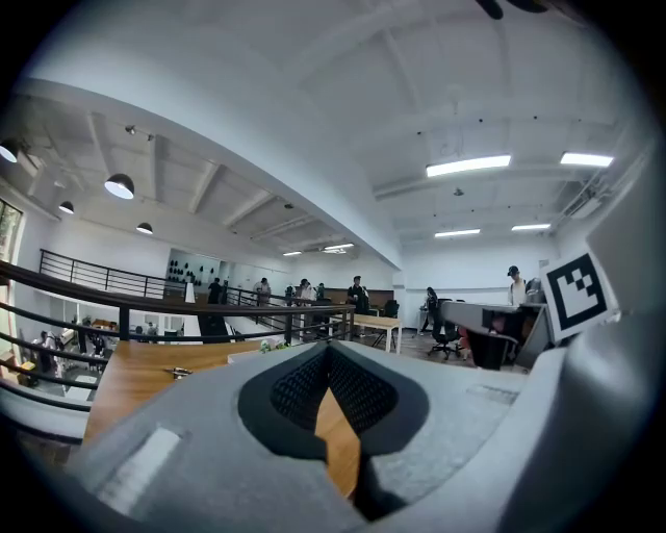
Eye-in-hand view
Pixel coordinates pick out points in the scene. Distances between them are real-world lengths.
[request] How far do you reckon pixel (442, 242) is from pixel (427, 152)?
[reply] 394.6 centimetres
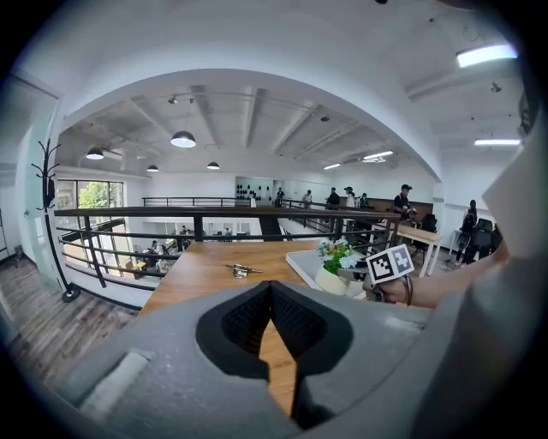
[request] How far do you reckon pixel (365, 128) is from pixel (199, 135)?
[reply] 632.2 centimetres
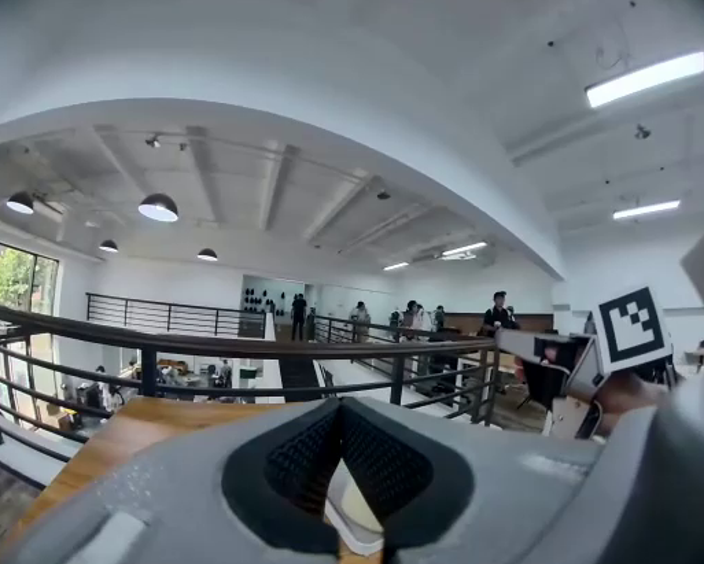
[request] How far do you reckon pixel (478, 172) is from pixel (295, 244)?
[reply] 617.7 centimetres
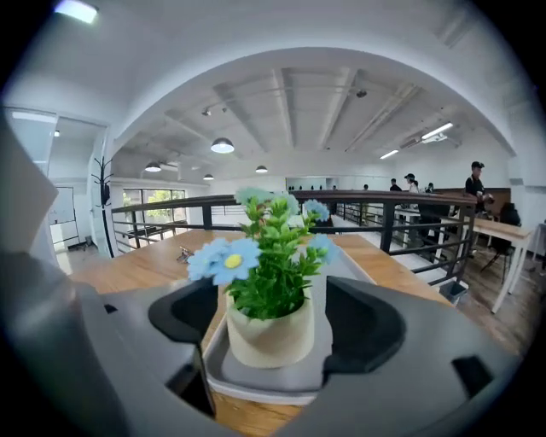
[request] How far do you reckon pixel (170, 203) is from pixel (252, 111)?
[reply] 415.8 centimetres
